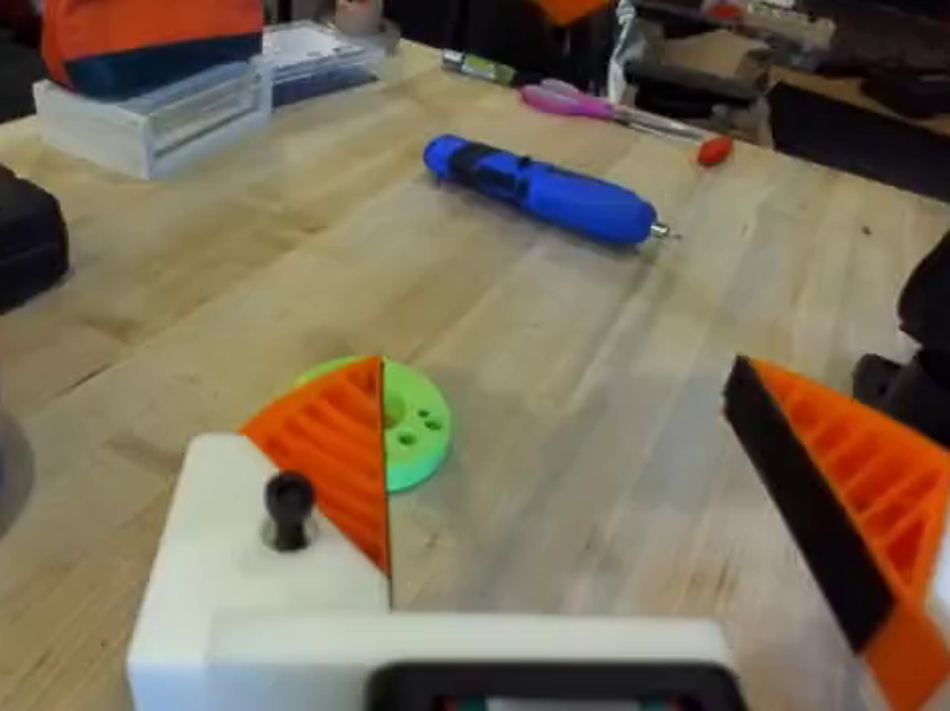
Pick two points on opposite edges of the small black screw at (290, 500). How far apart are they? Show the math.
Real span: about 1.5 cm
Endpoints: (290, 471), (290, 550)
Span in the image = 550 - 471 = 79 px
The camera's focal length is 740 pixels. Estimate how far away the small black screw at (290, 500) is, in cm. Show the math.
Depth = focal length * real span / span in the image = 740 * 1.5 / 79 = 14.1 cm
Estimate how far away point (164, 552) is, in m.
0.136
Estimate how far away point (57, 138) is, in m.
0.614
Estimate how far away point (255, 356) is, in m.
0.442
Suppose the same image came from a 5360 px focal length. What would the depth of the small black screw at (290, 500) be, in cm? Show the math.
Depth = focal length * real span / span in the image = 5360 * 1.5 / 79 = 101.8 cm
